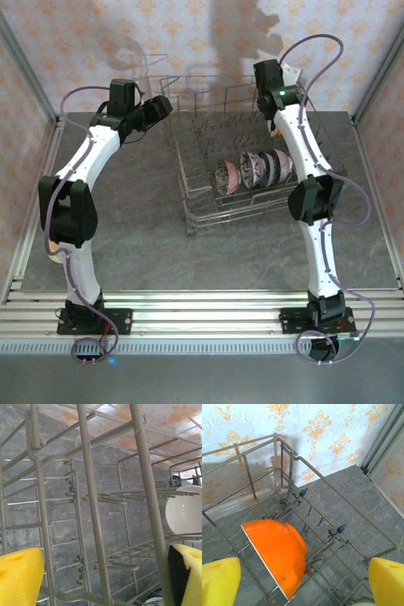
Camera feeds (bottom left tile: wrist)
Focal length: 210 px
Question: how much do we shift the wrist sideways to center the fingers on the white bowl at (193,513)
Answer in inches. No need to be exact. Positive means left.
Answer: -7

Question: Compute the depth of the white bowl at (193,513) in camera coordinates. Answer in inches. No need to be exact.
Answer: 17

